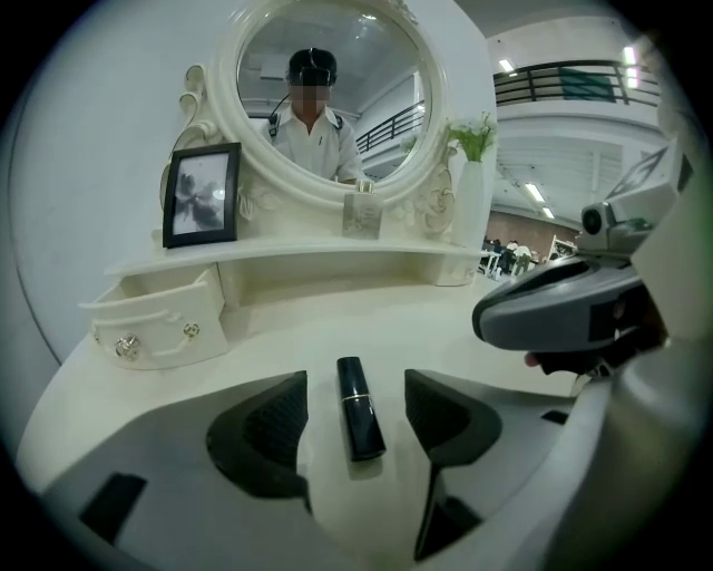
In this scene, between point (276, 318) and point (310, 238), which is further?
point (310, 238)

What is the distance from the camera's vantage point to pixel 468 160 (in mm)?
307

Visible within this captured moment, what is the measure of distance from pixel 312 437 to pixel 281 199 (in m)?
0.327

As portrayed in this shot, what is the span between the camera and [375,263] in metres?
0.387

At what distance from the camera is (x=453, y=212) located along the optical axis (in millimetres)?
375

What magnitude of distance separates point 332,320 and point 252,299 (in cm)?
13.8

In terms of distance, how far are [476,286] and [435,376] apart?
0.436 meters

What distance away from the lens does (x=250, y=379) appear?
12.3cm

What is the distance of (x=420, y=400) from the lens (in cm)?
7.0

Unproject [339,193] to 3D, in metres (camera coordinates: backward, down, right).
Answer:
(-0.286, -0.175, -0.030)

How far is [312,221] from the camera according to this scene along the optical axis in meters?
0.302

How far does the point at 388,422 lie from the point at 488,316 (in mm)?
102

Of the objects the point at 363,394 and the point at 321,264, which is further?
the point at 321,264

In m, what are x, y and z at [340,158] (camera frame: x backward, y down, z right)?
(-0.731, -0.656, -0.077)

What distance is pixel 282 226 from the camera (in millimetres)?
286

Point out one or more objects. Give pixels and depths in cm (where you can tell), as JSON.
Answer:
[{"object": "oval mirror", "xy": [330, 94]}, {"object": "lipstick", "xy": [360, 407], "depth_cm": 11.2}]

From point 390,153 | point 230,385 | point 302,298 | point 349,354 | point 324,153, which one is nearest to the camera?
point 230,385

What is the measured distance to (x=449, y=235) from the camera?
1.438 feet
